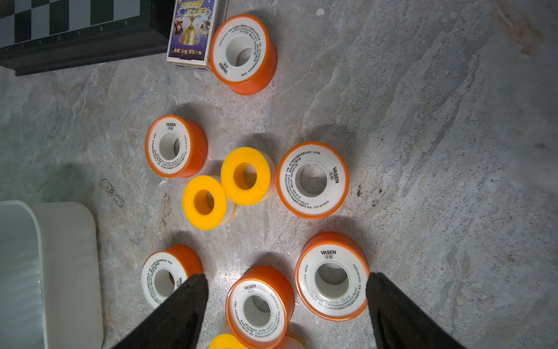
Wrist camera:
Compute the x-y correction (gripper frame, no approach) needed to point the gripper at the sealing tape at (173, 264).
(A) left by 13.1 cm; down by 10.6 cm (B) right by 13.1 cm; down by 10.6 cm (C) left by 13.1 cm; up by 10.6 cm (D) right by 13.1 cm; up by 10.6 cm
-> (A) left by 13.1 cm; down by 10.6 cm
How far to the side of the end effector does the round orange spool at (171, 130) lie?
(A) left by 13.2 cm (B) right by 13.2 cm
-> (A) left by 13.2 cm
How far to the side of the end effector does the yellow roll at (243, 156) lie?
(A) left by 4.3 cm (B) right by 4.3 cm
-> (A) left by 4.3 cm
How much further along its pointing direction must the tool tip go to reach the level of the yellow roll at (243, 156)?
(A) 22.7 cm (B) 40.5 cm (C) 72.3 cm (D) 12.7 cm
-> (D) 12.7 cm
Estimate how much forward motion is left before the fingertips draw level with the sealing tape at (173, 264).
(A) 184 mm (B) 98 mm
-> (B) 98 mm
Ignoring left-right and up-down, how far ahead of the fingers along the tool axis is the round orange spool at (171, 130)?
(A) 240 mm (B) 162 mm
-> (B) 162 mm
